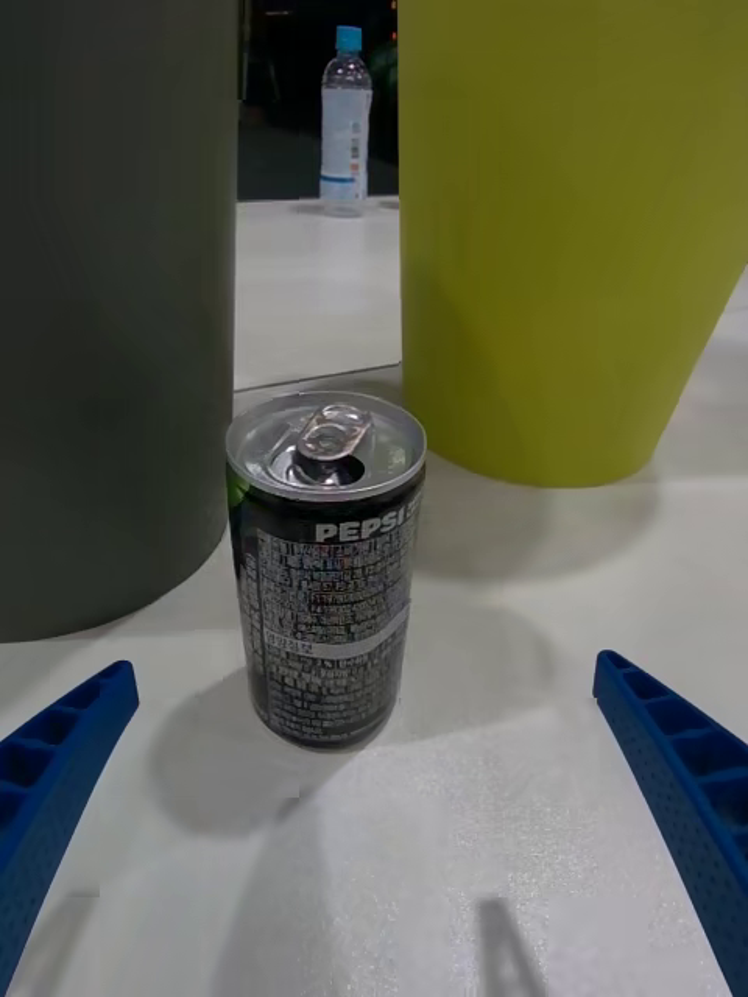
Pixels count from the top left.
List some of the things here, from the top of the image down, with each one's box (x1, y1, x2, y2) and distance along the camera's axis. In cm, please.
yellow-green bin: [399, 0, 748, 486], 23.0 cm
dark gray bin: [0, 0, 237, 640], 15.2 cm
clear plastic bottle: [319, 26, 372, 217], 73.3 cm

